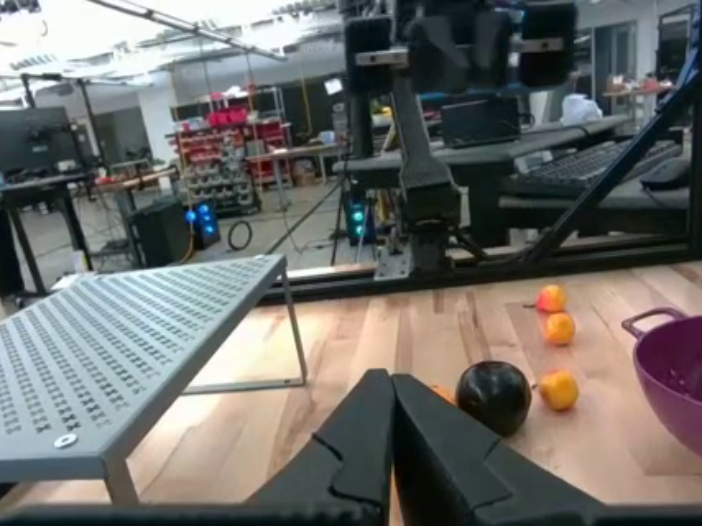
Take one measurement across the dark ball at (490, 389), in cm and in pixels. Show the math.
True span ≈ 5.6 cm
Edge pixels: (464, 372), (526, 413)
Span in pixels = √((526 - 464)² + (413 - 372)²) = 74 px
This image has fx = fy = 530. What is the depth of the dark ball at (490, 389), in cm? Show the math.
Depth = focal length × true span / span in pixels = 530 × 5.6 / 74 = 40.1 cm
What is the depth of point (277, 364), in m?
0.599
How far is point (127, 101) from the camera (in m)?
4.318
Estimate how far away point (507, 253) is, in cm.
76.0
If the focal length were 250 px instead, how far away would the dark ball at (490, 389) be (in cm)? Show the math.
Depth = focal length × true span / span in pixels = 250 × 5.6 / 74 = 18.9 cm
